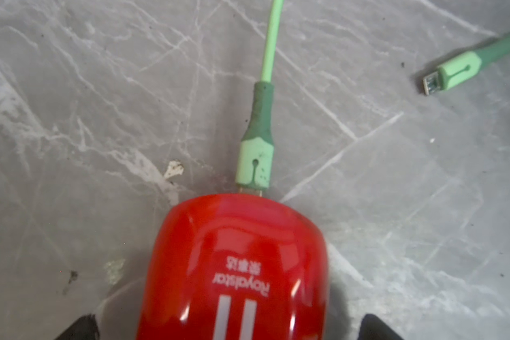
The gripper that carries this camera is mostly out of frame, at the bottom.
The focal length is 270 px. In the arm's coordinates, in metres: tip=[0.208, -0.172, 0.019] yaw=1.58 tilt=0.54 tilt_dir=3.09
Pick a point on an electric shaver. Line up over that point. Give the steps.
Electric shaver: at (235, 274)
Going straight down, the gripper lands at: (229, 330)
Offset right in the picture ~ 0.000 m
Offset up in the picture ~ 0.024 m
Picture right, in the arm's axes = (cos(yaw), sin(yaw)) = (cos(1.58), sin(1.58)) = (-0.009, 1.000)
Picture up, in the arm's axes = (-sin(yaw), cos(yaw)) = (-1.000, -0.009)
Move = offset right * picture right + offset up * picture up = 0.000 * (-0.009, 1.000) + 0.024 * (-1.000, -0.009) = (-0.024, 0.000) m
Target = tip + move = (0.208, -0.172) + (-0.024, 0.000) = (0.184, -0.172) m
Length of the move = sqrt((-0.024)**2 + 0.000**2) = 0.024 m
Lined up already (within 0.02 m)? 0.024 >= 0.02, so no
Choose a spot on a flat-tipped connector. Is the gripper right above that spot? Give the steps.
Flat-tipped connector: at (451, 72)
Going straight down, the gripper lands at: (229, 330)
Offset right in the picture ~ 0.082 m
Offset up in the picture ~ 0.086 m
Picture right, in the arm's axes = (cos(yaw), sin(yaw)) = (cos(1.58), sin(1.58)) = (-0.009, 1.000)
Picture up, in the arm's axes = (-sin(yaw), cos(yaw)) = (-1.000, -0.009)
Move = offset right * picture right + offset up * picture up = 0.082 * (-0.009, 1.000) + 0.086 * (-1.000, -0.009) = (-0.087, 0.081) m
Target = tip + move = (0.208, -0.172) + (-0.087, 0.081) = (0.121, -0.091) m
Length of the move = sqrt((-0.087)**2 + 0.081**2) = 0.119 m
Lined up (within 0.02 m)? 0.119 >= 0.02, so no
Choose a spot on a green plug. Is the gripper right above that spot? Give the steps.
Green plug: at (254, 160)
Going straight down, the gripper lands at: (229, 330)
Offset right in the picture ~ 0.009 m
Offset up in the picture ~ 0.056 m
Picture right, in the arm's axes = (cos(yaw), sin(yaw)) = (cos(1.58), sin(1.58)) = (-0.009, 1.000)
Picture up, in the arm's axes = (-sin(yaw), cos(yaw)) = (-1.000, -0.009)
Move = offset right * picture right + offset up * picture up = 0.009 * (-0.009, 1.000) + 0.056 * (-1.000, -0.009) = (-0.056, 0.008) m
Target = tip + move = (0.208, -0.172) + (-0.056, 0.008) = (0.152, -0.164) m
Length of the move = sqrt((-0.056)**2 + 0.008**2) = 0.057 m
Lined up (within 0.02 m)? 0.057 >= 0.02, so no
